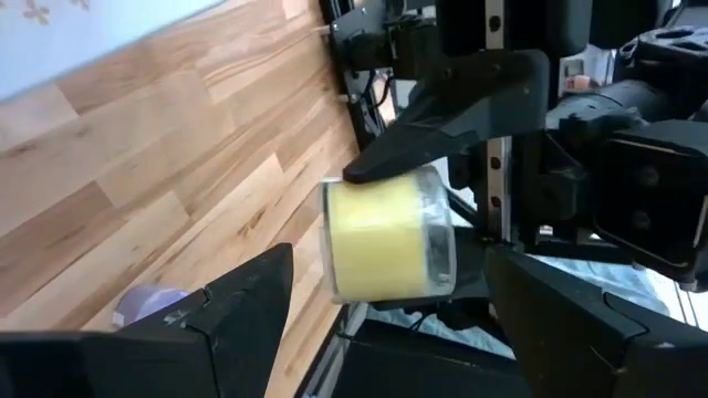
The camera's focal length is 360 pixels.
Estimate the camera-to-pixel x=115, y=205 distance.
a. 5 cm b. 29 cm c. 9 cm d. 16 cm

b.

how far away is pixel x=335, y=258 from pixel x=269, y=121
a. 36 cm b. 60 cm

a.

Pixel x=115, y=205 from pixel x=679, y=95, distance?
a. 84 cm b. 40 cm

b.

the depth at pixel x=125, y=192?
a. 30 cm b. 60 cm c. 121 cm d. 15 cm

a.

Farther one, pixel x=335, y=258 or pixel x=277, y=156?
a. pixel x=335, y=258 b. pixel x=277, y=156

b.

